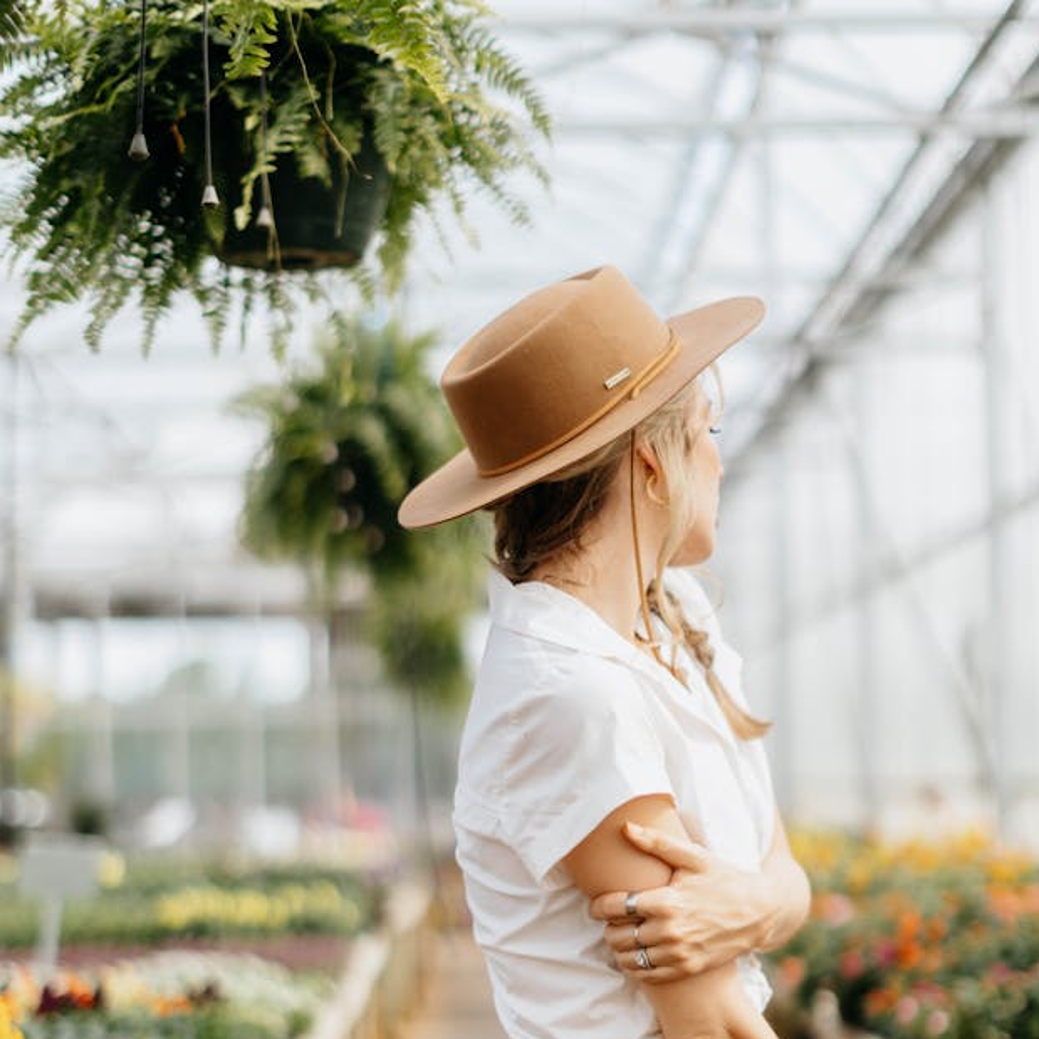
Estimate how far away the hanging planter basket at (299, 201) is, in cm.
196.1
